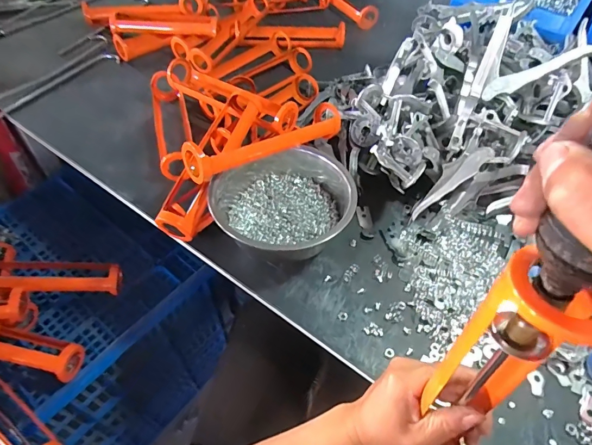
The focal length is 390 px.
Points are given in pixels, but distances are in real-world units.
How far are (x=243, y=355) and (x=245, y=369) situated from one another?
1.8 cm

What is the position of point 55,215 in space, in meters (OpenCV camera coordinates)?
(-0.517, -0.015, 0.835)

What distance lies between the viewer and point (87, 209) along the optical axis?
82.7 cm

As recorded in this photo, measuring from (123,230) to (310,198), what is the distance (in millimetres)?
443

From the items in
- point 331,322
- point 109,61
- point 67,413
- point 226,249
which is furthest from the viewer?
point 109,61

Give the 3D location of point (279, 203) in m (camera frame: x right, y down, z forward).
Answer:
(-0.023, -0.027, 0.560)

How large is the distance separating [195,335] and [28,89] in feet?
1.927

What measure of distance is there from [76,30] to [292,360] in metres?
0.961

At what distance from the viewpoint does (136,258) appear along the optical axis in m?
0.733

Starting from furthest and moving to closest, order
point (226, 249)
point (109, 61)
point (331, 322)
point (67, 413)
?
1. point (109, 61)
2. point (67, 413)
3. point (226, 249)
4. point (331, 322)

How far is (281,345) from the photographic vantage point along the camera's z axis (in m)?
0.522

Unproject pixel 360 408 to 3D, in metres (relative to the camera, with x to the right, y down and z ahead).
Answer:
(0.056, 0.161, 0.336)

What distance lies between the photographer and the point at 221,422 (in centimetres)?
48.0

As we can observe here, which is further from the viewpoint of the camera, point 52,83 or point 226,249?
point 52,83

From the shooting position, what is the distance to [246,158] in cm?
51.4

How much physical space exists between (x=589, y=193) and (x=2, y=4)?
4.615ft

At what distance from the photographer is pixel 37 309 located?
2.149ft

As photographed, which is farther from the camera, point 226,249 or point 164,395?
point 164,395

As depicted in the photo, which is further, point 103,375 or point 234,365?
point 103,375

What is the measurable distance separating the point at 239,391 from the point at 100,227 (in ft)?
1.624

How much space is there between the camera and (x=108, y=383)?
659 mm

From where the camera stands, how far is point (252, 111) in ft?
1.921

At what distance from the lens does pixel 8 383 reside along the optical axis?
609 mm
